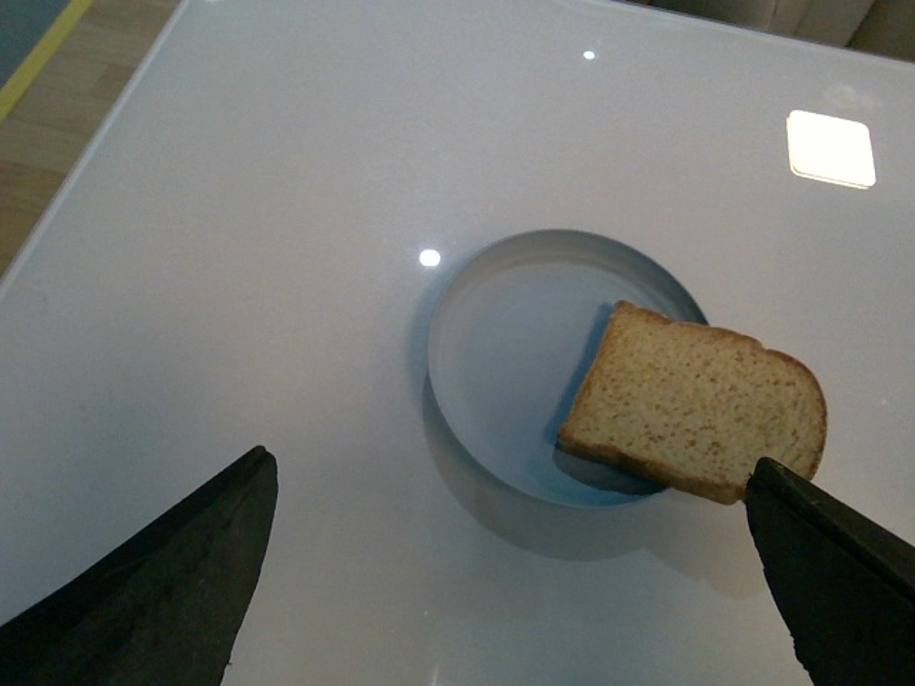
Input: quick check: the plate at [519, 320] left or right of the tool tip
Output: right
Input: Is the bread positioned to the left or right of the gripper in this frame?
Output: right
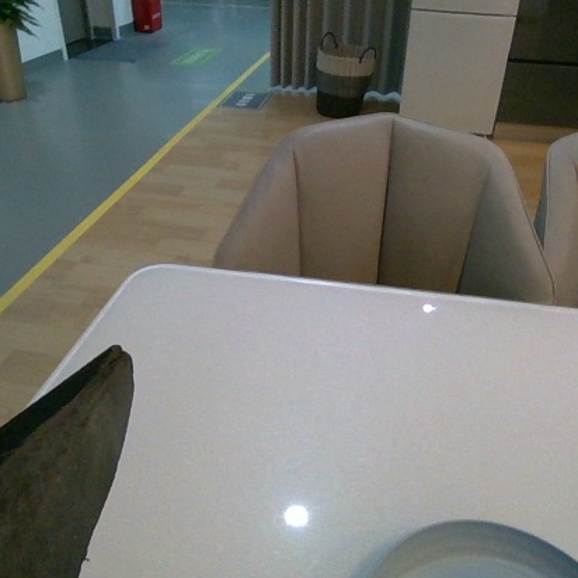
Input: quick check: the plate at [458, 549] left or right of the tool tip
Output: right
